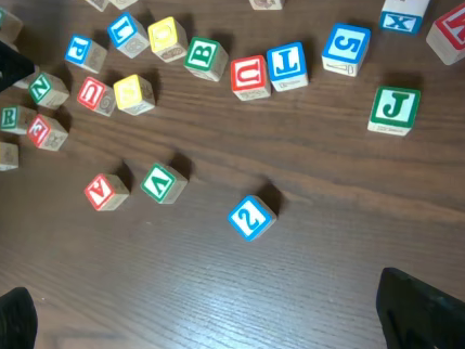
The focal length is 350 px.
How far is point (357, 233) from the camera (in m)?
0.299
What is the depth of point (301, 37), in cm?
33.0
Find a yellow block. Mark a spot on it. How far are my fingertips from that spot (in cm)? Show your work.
Where the fingertips would meet: pixel (194, 308), depth ≈ 9.5 cm
Yellow block: pixel (163, 29), depth ≈ 35.5 cm
Ahead = object depth - fingertip depth = 35.5 - 9.5 = 26.0 cm
Right of the fingertips ≈ -3.2 cm
Down from the fingertips ≈ -18.6 cm
Total distance = √(ahead² + right² + down²) = √(26.0² + (-3.2)² + (-18.6)²) = 32.1 cm
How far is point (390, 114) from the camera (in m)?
0.269
